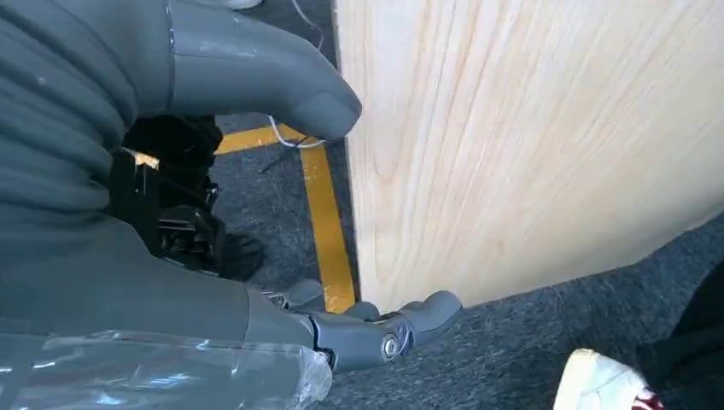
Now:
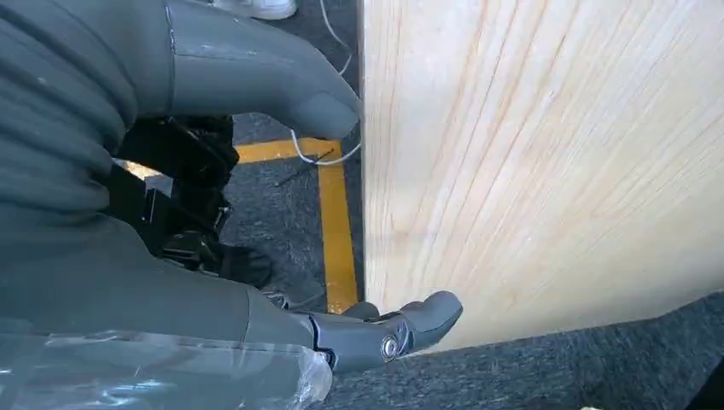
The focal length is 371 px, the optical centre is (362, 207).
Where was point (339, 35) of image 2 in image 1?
[311, 20]
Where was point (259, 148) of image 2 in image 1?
[240, 136]
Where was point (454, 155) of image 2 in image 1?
[425, 90]
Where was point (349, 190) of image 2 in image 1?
[333, 171]
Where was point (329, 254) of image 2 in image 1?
[319, 234]
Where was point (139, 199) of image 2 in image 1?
[131, 175]
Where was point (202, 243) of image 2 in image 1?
[196, 214]
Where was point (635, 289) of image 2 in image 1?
[612, 233]
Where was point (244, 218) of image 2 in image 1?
[231, 207]
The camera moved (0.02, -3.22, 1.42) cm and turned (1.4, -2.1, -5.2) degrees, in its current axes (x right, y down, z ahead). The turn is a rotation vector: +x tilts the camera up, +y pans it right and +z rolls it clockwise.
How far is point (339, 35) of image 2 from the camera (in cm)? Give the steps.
Match in image 1: (311, 20)
Lens distortion: small
Without the rotation = (311, 20) rotated by (-1.4, 2.1, 5.2) degrees = (342, 29)
Shift in y = 29 - 35 = -6 px, too small to triangulate
Estimated depth ≈ 121.7 cm
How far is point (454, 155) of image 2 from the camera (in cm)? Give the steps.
Match in image 1: (425, 90)
Lens distortion: small
Without the rotation = (425, 90) rotated by (-1.4, 2.1, 5.2) degrees = (449, 106)
Shift in y = 106 - 155 = -49 px
Pixels from centre = 106 - 207 = -101 px
Depth = (focal length × move down - pixels from centre × move ahead) / shift = (371 × (-3.22) - (-101) × 1.42) / (-49) = (-1194.62 - (-143.42)) / (-49) = -1051.2 / (-49) = 21.5 cm
